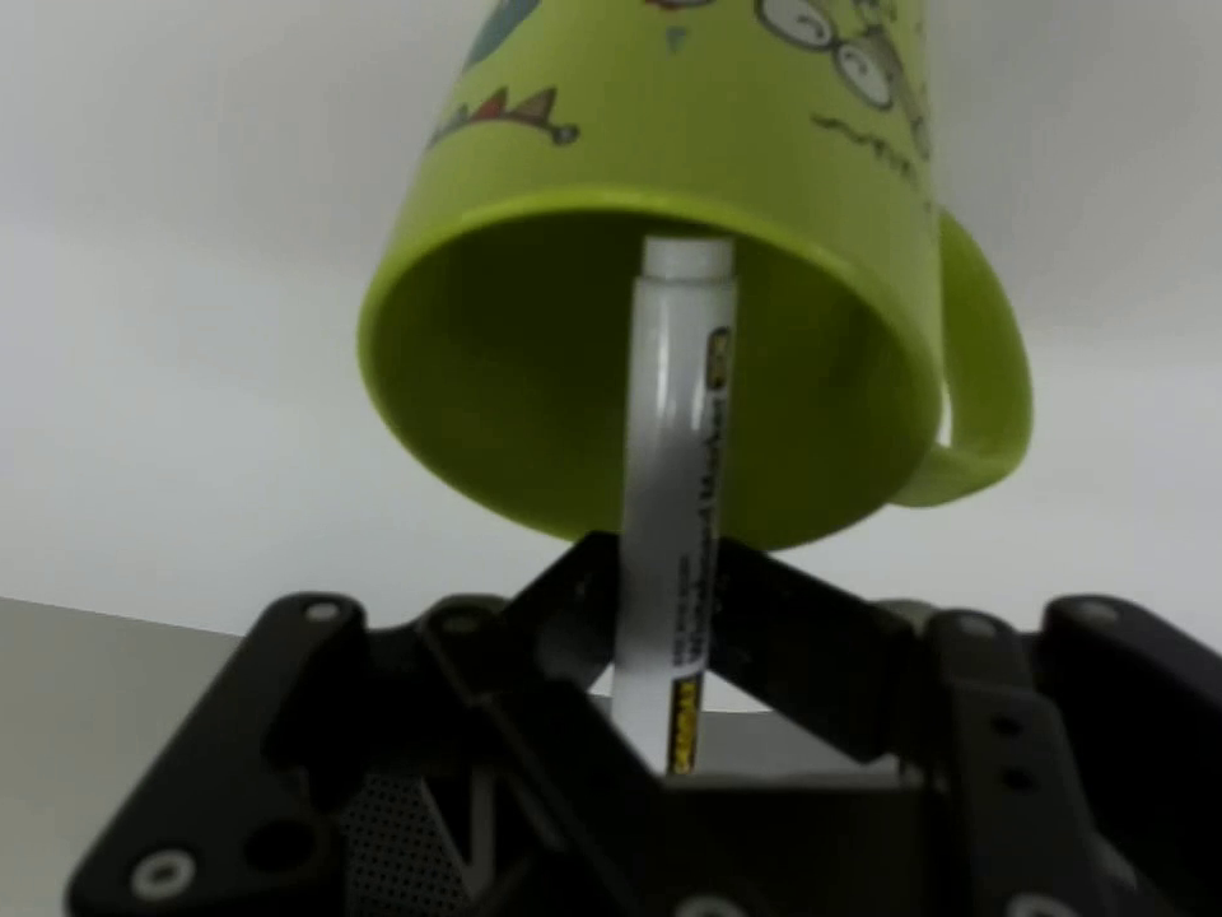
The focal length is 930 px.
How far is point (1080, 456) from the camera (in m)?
0.269
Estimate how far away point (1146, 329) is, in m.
0.226
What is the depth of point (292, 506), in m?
0.408
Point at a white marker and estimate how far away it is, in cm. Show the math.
Location: (679, 433)
Endpoints: (622, 502), (716, 508)
Apparent size = √((716 - 622)² + (508 - 502)²) = 94 px
Real size ≈ 1.4 cm
Depth = focal length · real size / apparent size = 930 · 1.4 / 94 = 13.9 cm
